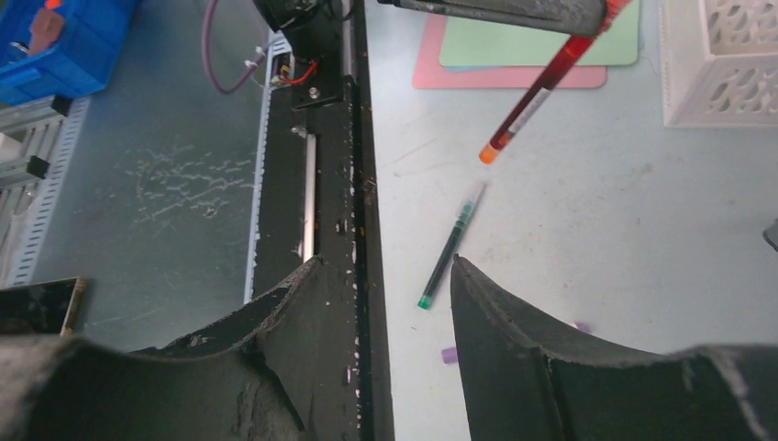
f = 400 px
| L/R of the pen at (471, 201) w.r.t. gripper | right |
| distance from camera to the pen at (471, 201) | 41 centimeters |
